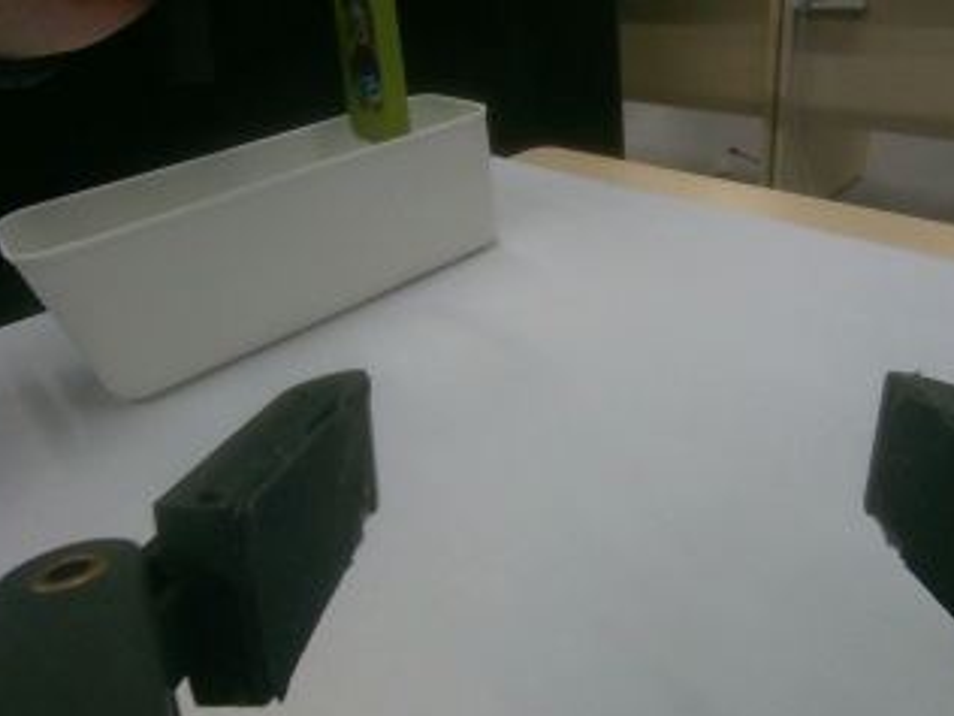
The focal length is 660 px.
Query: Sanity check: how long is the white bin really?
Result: 10.2 in.
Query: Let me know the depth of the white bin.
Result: 14.1 in.
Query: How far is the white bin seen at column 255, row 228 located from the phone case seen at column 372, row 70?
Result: 4.8 in.
